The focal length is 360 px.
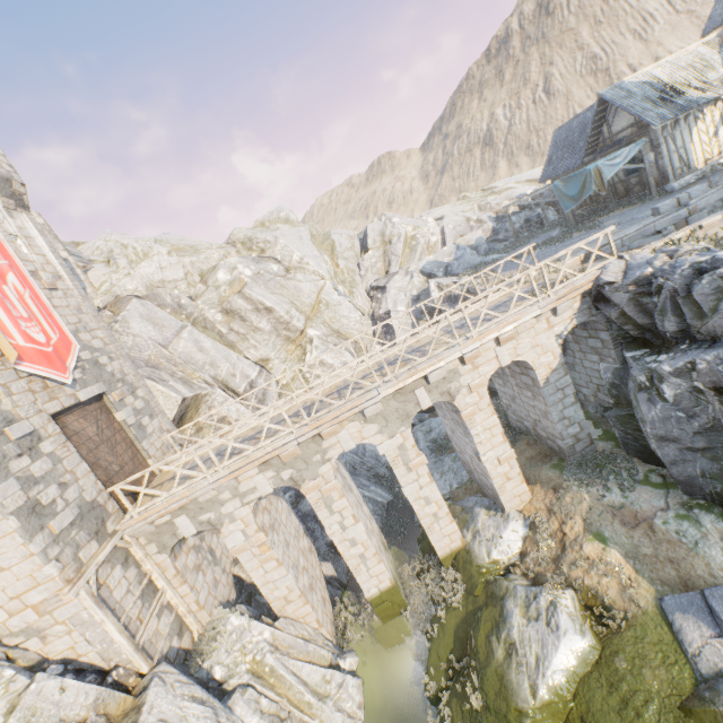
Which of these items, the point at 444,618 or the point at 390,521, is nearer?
the point at 444,618

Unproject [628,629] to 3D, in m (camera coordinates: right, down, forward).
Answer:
(6.66, 6.69, 9.02)

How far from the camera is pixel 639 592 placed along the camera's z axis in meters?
9.54

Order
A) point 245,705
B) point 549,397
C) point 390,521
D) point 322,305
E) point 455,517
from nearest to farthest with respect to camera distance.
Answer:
point 245,705 → point 549,397 → point 455,517 → point 390,521 → point 322,305

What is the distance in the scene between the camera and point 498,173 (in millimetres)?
76812

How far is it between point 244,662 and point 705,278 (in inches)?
652

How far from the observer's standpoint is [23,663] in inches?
344

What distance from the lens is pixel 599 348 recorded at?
44.8 feet

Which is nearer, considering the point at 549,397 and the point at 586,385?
the point at 549,397

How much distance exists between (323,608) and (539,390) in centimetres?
1168

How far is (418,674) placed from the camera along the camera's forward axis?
1149 cm

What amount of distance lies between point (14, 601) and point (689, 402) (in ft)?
59.0

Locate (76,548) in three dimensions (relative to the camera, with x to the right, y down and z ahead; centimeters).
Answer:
(-764, 501, 969)

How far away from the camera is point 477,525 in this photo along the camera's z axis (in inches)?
544

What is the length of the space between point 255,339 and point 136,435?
41.8 ft

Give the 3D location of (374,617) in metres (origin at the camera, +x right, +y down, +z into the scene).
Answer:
(0.50, 9.88, 13.96)

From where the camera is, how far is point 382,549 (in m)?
14.6

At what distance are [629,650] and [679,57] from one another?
29.0 meters

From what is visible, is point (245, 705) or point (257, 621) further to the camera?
point (257, 621)

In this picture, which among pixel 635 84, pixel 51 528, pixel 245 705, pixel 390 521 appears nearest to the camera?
pixel 51 528

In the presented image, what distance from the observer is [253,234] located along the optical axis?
104ft

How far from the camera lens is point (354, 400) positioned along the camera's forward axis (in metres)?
11.7

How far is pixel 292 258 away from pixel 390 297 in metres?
9.09
